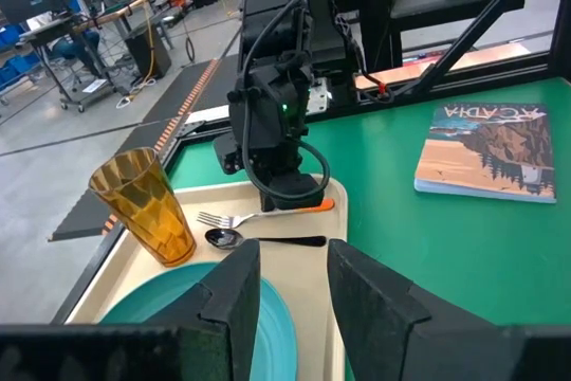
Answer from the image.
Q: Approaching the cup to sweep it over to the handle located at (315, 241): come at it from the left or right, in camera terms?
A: Left.
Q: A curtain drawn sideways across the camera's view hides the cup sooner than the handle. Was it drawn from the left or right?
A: Left.
